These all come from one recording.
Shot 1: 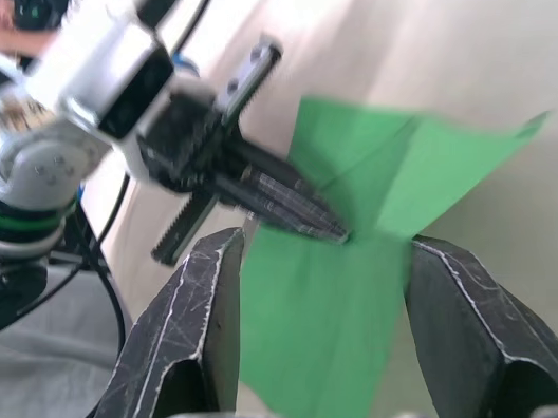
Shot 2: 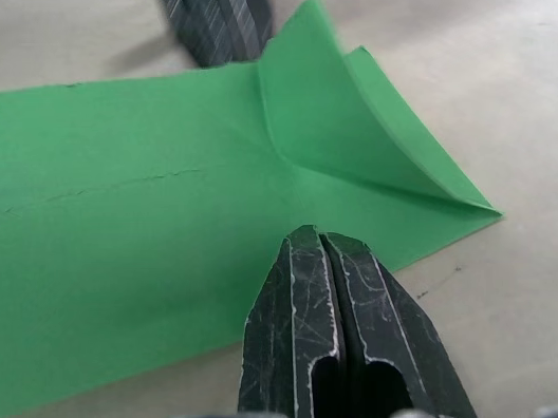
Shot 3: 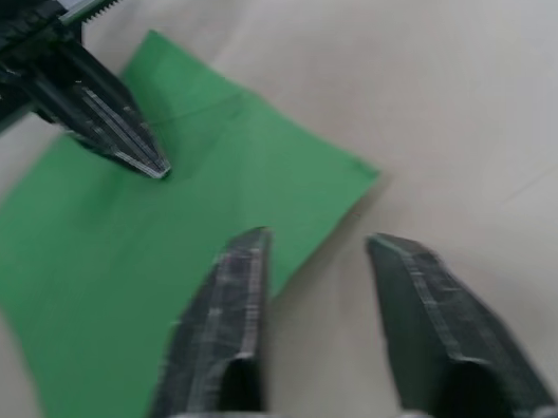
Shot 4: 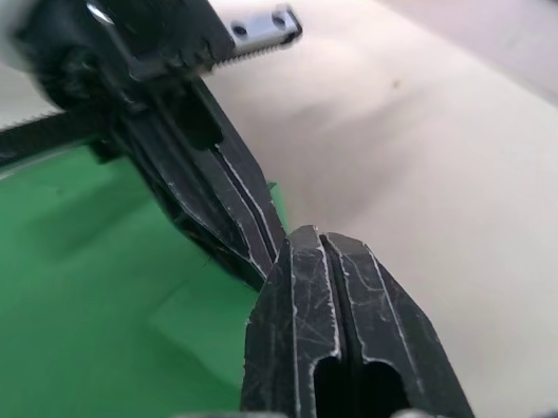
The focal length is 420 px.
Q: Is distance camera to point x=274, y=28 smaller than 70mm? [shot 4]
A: no
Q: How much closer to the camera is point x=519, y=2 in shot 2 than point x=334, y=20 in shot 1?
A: 73mm
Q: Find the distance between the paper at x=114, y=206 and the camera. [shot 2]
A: 114mm
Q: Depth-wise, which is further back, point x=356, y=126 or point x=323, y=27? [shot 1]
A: point x=323, y=27
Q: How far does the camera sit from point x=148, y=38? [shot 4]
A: 117mm
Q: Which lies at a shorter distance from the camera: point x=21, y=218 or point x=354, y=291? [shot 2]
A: point x=354, y=291
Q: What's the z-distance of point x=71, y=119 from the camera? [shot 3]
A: 166mm
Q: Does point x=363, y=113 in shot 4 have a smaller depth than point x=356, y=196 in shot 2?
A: no
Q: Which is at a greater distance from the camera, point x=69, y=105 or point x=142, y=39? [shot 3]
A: point x=142, y=39
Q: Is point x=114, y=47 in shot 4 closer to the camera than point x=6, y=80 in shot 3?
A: yes
